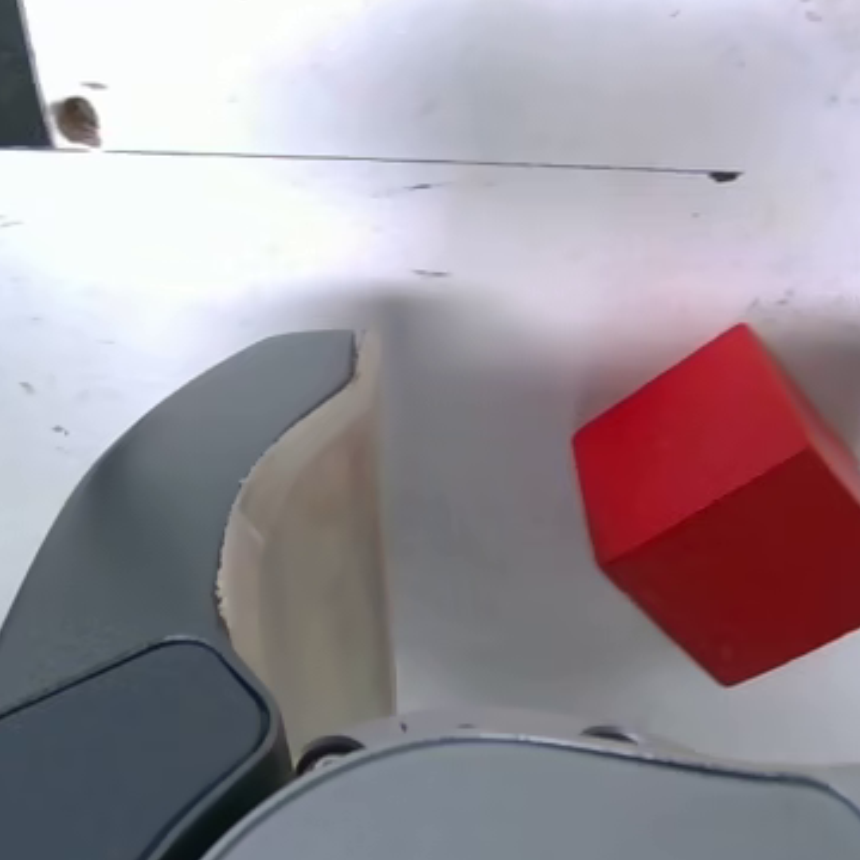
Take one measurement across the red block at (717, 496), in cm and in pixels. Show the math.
Physical size ≈ 5.3 cm
Opposite edges: (645, 388), (817, 646)
Size in pixels = √((817 - 645)² + (646 - 388)²) = 310 px
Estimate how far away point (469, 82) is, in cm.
15.3
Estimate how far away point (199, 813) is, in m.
0.063
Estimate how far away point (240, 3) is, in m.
0.149
